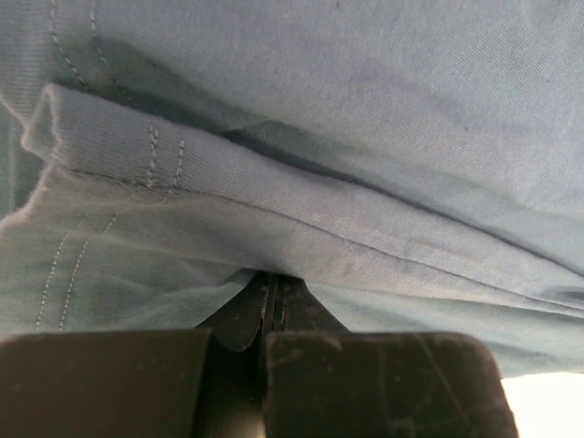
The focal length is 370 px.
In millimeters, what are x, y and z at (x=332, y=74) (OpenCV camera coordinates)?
(11, -40, 100)

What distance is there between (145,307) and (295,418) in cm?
12.4

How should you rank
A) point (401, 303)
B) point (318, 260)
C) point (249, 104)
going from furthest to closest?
point (401, 303)
point (318, 260)
point (249, 104)

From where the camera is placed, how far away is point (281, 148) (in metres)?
0.116

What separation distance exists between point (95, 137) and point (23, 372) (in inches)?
2.70

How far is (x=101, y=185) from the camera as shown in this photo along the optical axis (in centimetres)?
9.3

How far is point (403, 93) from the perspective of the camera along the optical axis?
10.9cm

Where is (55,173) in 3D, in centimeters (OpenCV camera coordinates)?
(-5.8, -1.1, 9.0)

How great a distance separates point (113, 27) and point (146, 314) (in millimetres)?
99

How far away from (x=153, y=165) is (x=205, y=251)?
36 millimetres

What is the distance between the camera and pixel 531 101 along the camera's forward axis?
0.124 m

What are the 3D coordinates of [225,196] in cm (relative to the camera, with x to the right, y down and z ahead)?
(-1.9, -0.6, 10.4)

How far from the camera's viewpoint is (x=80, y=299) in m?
0.126

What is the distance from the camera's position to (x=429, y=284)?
0.155 m

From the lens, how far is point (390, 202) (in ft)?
0.441

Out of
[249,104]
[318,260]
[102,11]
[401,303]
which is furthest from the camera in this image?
[401,303]

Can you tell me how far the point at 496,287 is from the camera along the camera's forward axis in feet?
0.583

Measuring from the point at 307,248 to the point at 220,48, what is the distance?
2.53 inches

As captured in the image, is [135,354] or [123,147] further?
[123,147]

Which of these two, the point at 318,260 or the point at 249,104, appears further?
the point at 318,260

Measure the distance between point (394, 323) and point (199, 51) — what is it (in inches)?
6.21

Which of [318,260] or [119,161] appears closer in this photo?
[119,161]

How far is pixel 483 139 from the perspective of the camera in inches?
4.97
